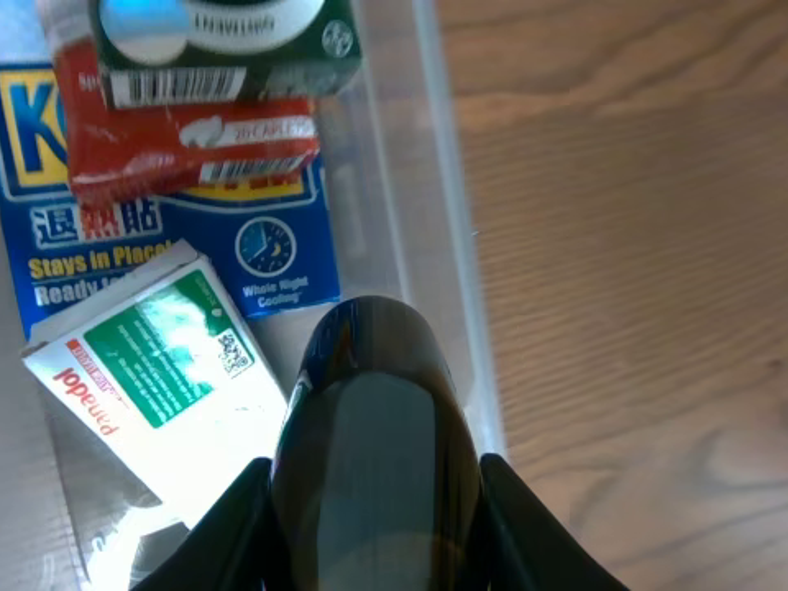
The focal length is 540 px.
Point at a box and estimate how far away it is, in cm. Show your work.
Position in the image: (222, 50)
Edge pixels: (99, 54), (361, 54)
Apparent size = 361 - 99 = 262 px
True size ≈ 6.1 cm
Depth = focal length × true size / apparent size = 540 × 6.1 / 262 = 12.6 cm
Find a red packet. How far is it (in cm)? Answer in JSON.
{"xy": [156, 150], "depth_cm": 14.2}
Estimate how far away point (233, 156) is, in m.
0.153
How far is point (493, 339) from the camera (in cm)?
25.0
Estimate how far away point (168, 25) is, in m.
0.117
